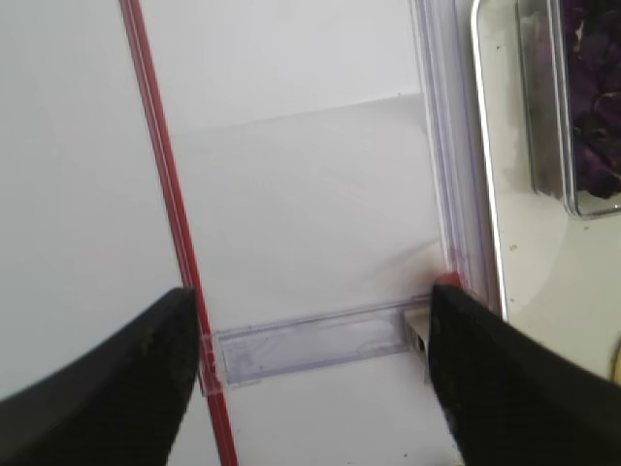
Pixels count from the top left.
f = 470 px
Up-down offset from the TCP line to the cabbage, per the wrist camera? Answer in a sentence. Aligning the fingers with the cabbage, as seen in the wrist camera, takes a vertical move of 0.071 metres up.
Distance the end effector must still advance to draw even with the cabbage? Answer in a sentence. Along the tool axis, the cabbage sits beyond the tool tip by 0.174 metres.
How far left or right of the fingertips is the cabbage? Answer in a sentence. The left/right gap between the gripper fingers and the cabbage measures 0.152 metres right.
